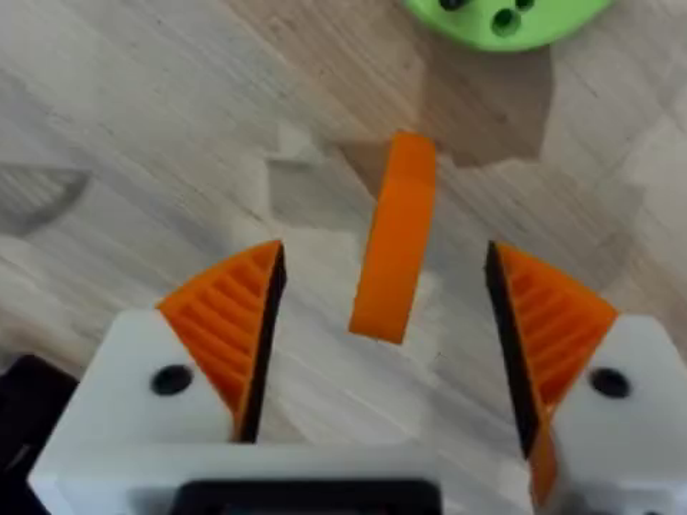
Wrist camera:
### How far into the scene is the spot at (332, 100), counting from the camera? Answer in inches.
~9.0 inches

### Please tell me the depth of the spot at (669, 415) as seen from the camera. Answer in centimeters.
~12.7 centimeters

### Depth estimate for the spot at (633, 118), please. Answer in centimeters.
~21.2 centimeters

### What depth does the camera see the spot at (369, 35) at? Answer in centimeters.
~21.0 centimeters

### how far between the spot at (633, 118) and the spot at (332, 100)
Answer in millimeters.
~128 millimeters

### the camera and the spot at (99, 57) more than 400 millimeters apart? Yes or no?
No

